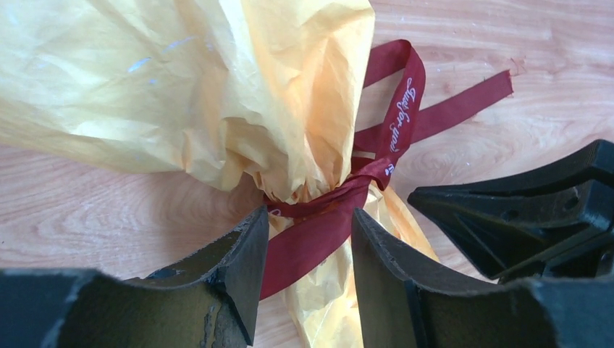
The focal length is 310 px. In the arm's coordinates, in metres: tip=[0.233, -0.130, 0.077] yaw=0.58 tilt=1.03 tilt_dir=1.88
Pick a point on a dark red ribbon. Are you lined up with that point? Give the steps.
Dark red ribbon: pixel (301, 246)
Spot straight below the gripper: (301, 213)
Error right in the image ≈ 0.000 m
Error up in the image ≈ -0.017 m
Image right, in the arm's axes = (cos(yaw), sin(yaw)) = (cos(0.58), sin(0.58)) = (0.836, 0.548)
Image up, in the arm's axes = (-sin(yaw), cos(yaw)) = (-0.548, 0.836)
Move = error right · image right + error up · image up = 0.000 · (0.836, 0.548) + (-0.017) · (-0.548, 0.836) = (0.009, -0.014) m
New position = tip + move = (0.233, -0.130) + (0.009, -0.014) = (0.242, -0.144) m
Distance to move = √(0.009² + (-0.014)²) = 0.017 m
Lined up (within 0.02 m)? 0.017 < 0.02, so yes
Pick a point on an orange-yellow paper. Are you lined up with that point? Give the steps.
Orange-yellow paper: pixel (205, 87)
Spot straight below the gripper: (301, 213)
Error right in the image ≈ -0.053 m
Error up in the image ≈ 0.042 m
Image right, in the arm's axes = (cos(yaw), sin(yaw)) = (cos(0.58), sin(0.58)) = (0.836, 0.548)
Image up, in the arm's axes = (-sin(yaw), cos(yaw)) = (-0.548, 0.836)
Move = error right · image right + error up · image up = -0.053 · (0.836, 0.548) + 0.042 · (-0.548, 0.836) = (-0.067, 0.006) m
New position = tip + move = (0.233, -0.130) + (-0.067, 0.006) = (0.166, -0.124) m
Distance to move = √((-0.067)² + 0.006²) = 0.067 m
Lined up (within 0.02 m)? 0.067 ≥ 0.02, so no
